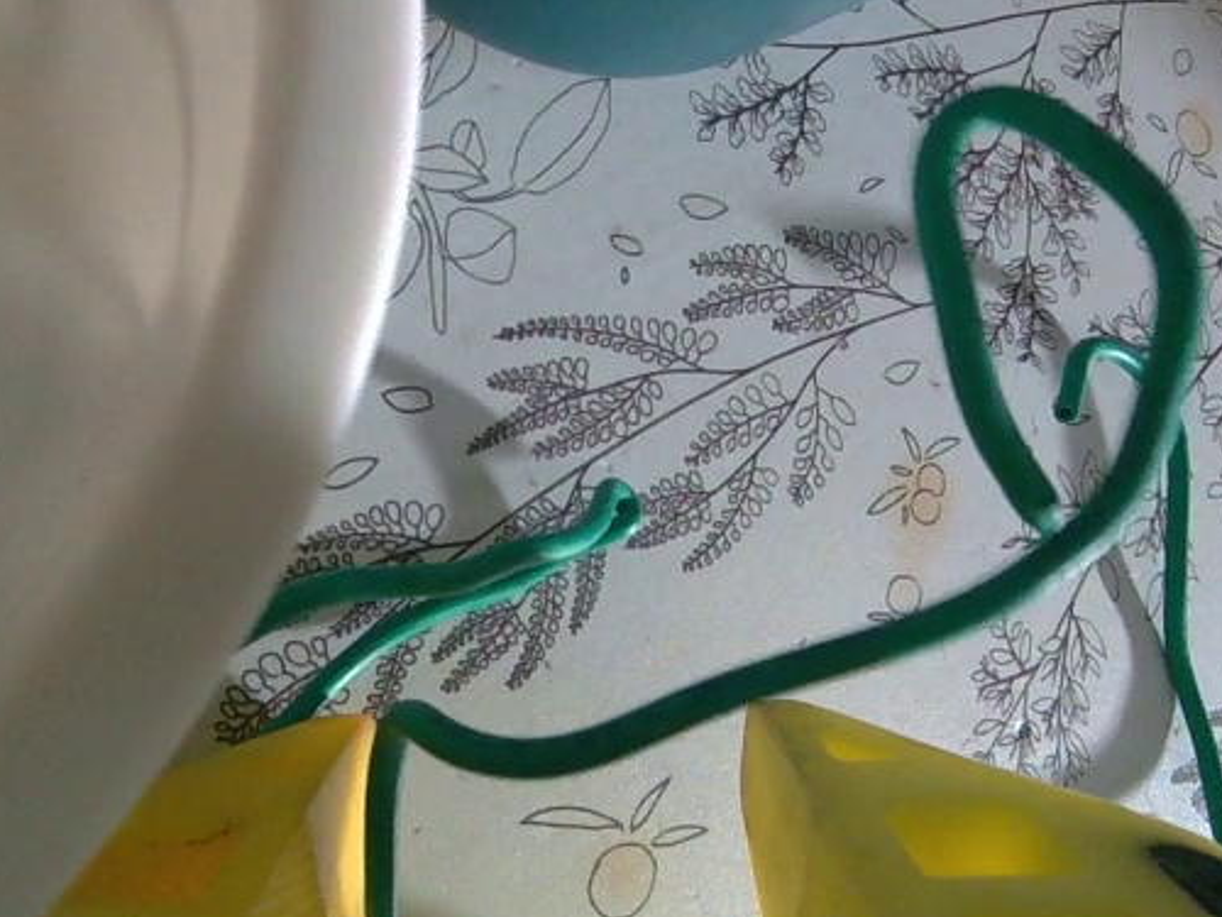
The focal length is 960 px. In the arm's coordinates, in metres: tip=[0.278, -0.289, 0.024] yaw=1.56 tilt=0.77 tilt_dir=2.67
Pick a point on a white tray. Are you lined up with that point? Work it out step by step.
White tray: at (47, 306)
Going straight down, the gripper lands at: (523, 744)
Offset right in the image ≈ -0.049 m
Offset up in the image ≈ 0.041 m
Image right, in the arm's axes = (cos(yaw), sin(yaw)) = (cos(1.56), sin(1.56)) = (0.011, 1.000)
Image up, in the arm's axes = (-sin(yaw), cos(yaw)) = (-1.000, 0.011)
Move = offset right * image right + offset up * image up = -0.049 * (0.011, 1.000) + 0.041 * (-1.000, 0.011) = (-0.042, -0.049) m
Goal = tip + move = (0.278, -0.289) + (-0.042, -0.049) = (0.236, -0.338) m
Length of the move = sqrt((-0.042)^2 + (-0.049)^2) = 0.065 m
Lined up (within 0.02 m)? 0.065 >= 0.02, so no
